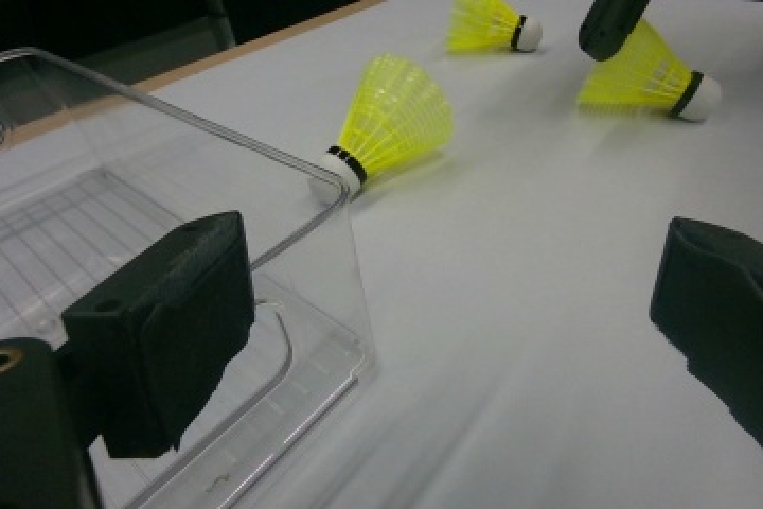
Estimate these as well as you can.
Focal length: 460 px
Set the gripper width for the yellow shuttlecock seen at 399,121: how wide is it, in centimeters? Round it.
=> I'd say 5 cm.
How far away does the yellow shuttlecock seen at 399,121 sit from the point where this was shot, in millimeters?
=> Somewhere near 253 mm.
